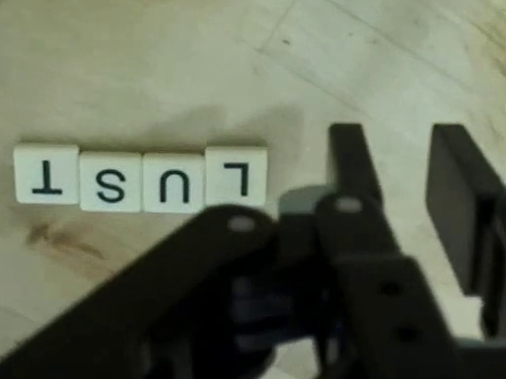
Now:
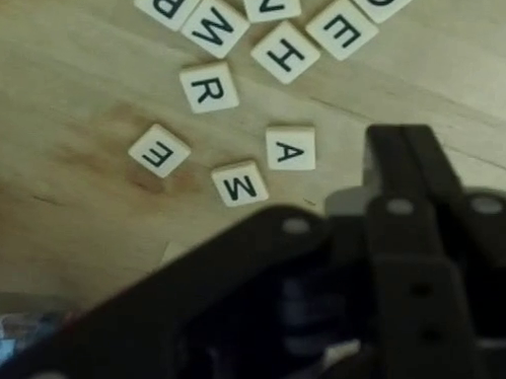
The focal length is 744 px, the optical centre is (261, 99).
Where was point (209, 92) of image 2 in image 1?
out of view
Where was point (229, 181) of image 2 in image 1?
out of view
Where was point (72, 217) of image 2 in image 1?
out of view
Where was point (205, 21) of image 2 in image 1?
out of view
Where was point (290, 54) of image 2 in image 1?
out of view
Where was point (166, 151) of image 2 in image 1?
out of view
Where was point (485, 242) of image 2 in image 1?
on the gripper
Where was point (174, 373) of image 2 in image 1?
on the gripper
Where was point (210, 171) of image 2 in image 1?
out of view
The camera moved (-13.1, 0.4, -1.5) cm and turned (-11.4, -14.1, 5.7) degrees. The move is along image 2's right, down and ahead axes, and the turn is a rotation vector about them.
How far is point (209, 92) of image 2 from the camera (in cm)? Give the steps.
In image 1: out of view, so can't triangulate
Depth by eye ≈ 27.7 cm
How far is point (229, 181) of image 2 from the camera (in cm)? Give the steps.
In image 1: out of view, so can't triangulate
Depth by eye ≈ 30.2 cm
